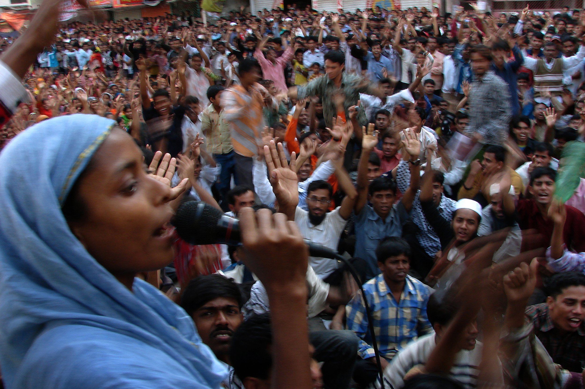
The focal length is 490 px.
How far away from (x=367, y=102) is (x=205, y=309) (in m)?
4.64

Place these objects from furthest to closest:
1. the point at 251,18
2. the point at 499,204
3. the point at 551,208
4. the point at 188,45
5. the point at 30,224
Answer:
1. the point at 251,18
2. the point at 188,45
3. the point at 499,204
4. the point at 551,208
5. the point at 30,224

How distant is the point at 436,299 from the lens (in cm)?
221

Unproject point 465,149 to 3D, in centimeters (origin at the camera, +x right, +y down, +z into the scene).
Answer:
(177, -46, 499)

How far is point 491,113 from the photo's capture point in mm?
4867

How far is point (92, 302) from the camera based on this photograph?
731 millimetres

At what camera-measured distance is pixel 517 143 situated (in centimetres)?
523

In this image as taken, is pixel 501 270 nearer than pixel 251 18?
Yes

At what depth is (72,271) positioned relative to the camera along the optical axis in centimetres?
72

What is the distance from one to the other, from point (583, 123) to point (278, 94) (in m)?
3.83

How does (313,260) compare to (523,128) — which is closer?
(313,260)

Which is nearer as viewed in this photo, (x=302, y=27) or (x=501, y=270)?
(x=501, y=270)

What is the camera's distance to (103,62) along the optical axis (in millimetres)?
15680

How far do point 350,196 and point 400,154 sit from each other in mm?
1956

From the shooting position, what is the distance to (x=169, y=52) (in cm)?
1226

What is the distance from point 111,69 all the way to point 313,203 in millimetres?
14183

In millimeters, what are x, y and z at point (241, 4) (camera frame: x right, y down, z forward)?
(-2526, -9327, 23938)

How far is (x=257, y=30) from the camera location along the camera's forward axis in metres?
12.7

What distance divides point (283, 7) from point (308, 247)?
23861 millimetres

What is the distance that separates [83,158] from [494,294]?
1096 millimetres

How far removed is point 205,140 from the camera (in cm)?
581

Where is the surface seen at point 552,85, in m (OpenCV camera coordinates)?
(4.30, -1.80, 8.05)

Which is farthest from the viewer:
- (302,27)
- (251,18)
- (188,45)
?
(251,18)
